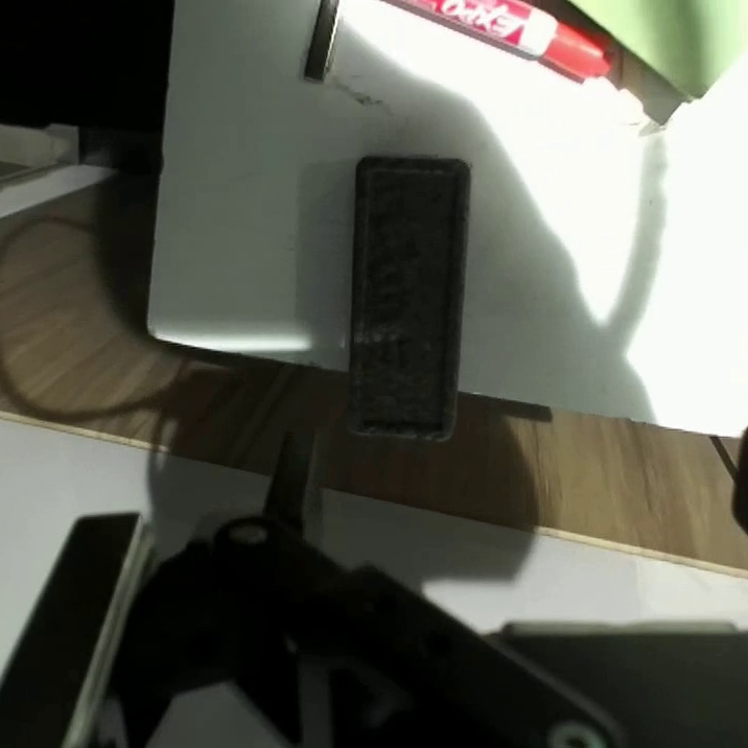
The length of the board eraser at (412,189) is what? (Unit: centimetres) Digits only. 12.8
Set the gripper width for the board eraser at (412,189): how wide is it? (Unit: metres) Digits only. 0.051
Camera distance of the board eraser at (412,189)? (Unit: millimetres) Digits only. 348
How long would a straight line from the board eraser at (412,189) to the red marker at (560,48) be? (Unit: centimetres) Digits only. 8.8
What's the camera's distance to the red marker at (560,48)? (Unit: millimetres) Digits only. 334
